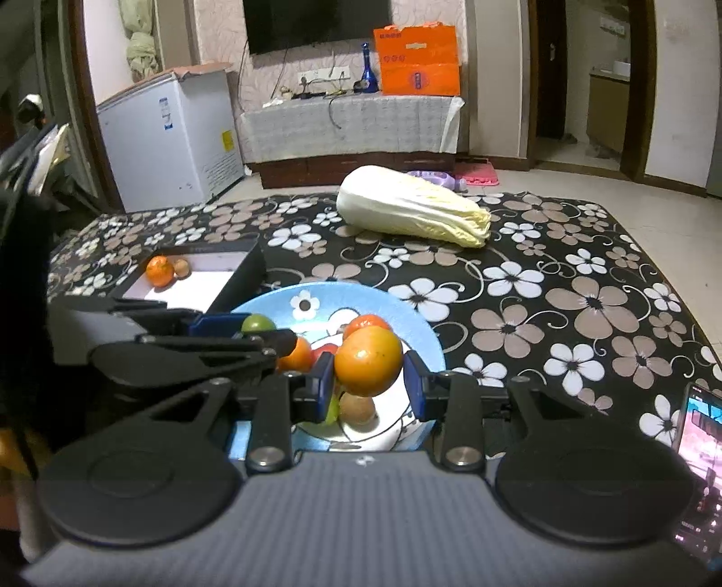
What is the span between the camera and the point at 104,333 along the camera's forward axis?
0.384 ft

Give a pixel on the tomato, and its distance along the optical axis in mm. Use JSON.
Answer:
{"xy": [258, 323], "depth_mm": 218}

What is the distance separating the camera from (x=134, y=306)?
171 mm

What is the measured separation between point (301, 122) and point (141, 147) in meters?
1.062

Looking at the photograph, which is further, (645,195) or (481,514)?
(645,195)

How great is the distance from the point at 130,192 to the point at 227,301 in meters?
2.247

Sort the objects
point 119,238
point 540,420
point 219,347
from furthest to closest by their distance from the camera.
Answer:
point 119,238
point 219,347
point 540,420

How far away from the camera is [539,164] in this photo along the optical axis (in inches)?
81.96

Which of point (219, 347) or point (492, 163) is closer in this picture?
point (219, 347)

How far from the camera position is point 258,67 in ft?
6.097

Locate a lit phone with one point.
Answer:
(700, 452)

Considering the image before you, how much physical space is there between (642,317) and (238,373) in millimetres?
382

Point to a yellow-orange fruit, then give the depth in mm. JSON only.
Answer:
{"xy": [368, 361], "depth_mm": 131}

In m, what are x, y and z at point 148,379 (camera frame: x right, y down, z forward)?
(-0.076, 0.035, 0.094)

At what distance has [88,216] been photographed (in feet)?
3.745

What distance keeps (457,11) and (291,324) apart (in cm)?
211.9

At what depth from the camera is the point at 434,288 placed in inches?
13.83

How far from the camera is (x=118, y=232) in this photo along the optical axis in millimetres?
587

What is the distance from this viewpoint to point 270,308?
12.06 inches

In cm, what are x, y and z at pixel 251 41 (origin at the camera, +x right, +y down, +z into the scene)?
(-76.2, -155.7, 171.3)

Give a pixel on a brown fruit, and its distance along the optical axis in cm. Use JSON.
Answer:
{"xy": [357, 409], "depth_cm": 21.3}
